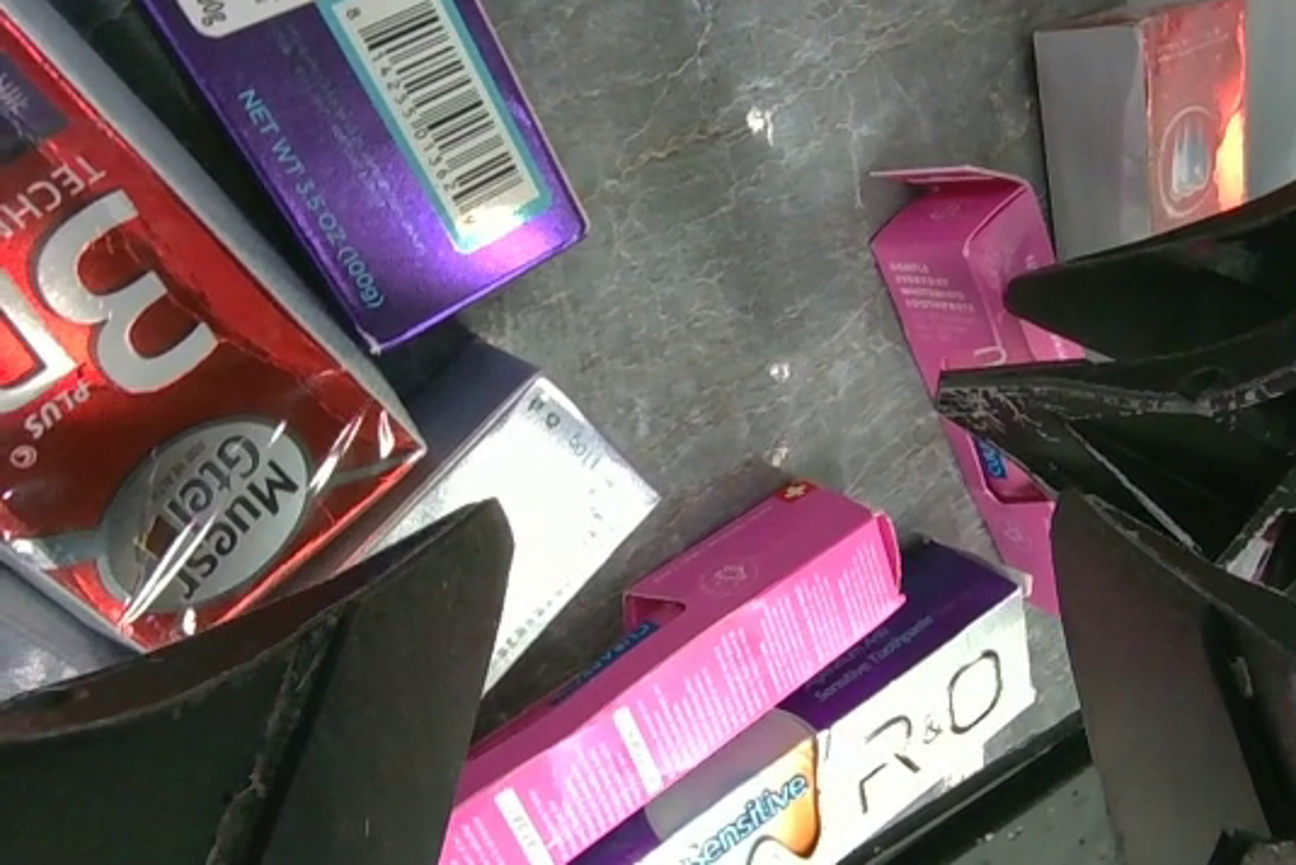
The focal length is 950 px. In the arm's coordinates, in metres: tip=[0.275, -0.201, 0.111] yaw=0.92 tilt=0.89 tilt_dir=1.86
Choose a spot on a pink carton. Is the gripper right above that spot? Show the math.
Pink carton: pixel (740, 619)
Spot straight below the gripper: (601, 443)
Offset right in the picture ~ 0.036 m
Offset up in the picture ~ -0.051 m
Picture right, in the arm's axes = (cos(yaw), sin(yaw)) = (cos(0.92), sin(0.92)) = (0.606, 0.796)
Picture up, in the arm's axes = (-sin(yaw), cos(yaw)) = (-0.796, 0.606)
Move = offset right * picture right + offset up * picture up = 0.036 * (0.606, 0.796) + (-0.051) * (-0.796, 0.606) = (0.062, -0.002) m
Goal = tip + move = (0.275, -0.201) + (0.062, -0.002) = (0.337, -0.203) m
Length of the move = sqrt(0.062**2 + (-0.002)**2) = 0.062 m
Lined up (within 0.02 m)? 0.062 >= 0.02, so no
